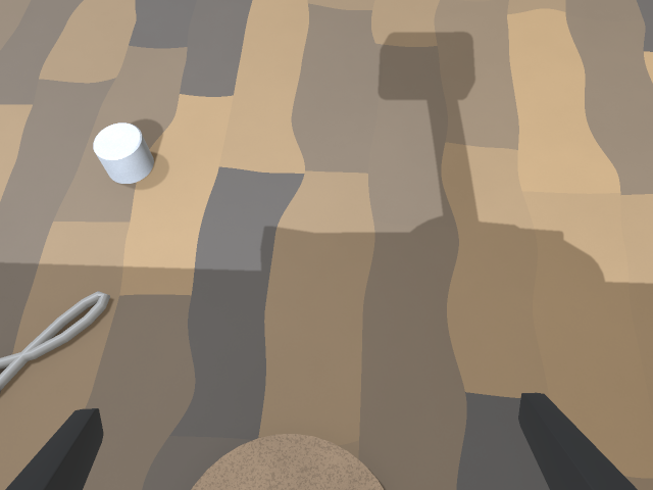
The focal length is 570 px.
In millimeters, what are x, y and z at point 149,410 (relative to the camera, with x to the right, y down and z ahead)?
(-75, 70, 241)

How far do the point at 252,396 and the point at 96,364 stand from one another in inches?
2.84

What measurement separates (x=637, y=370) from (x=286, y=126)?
210 mm

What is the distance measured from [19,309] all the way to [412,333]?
0.602ft

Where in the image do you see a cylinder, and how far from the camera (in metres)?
(123, 153), 0.287 metres

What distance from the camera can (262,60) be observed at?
0.349m

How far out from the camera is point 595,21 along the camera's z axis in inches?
13.82

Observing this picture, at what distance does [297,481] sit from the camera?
21.9 cm

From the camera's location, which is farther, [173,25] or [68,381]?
[173,25]

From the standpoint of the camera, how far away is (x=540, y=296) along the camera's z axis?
25.8 centimetres

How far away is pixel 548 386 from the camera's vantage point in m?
0.237

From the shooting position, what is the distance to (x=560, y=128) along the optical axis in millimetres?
309

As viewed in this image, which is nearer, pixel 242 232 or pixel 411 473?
pixel 411 473

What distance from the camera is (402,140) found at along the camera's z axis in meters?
0.310

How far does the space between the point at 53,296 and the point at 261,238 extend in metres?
0.102

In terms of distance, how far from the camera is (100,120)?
32.9cm

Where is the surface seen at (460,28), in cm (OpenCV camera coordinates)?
(8.3, -13.5, 35.5)

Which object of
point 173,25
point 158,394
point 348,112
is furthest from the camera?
point 173,25
